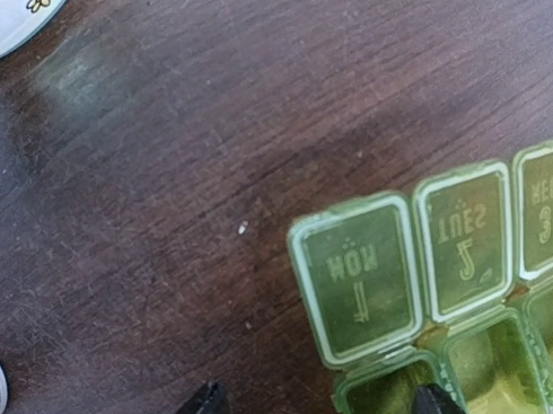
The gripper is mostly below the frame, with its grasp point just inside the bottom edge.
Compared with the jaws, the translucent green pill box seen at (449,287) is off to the right.
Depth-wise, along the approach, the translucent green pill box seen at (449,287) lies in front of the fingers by 11 mm.
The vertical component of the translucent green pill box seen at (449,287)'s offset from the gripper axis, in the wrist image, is 32 mm up.
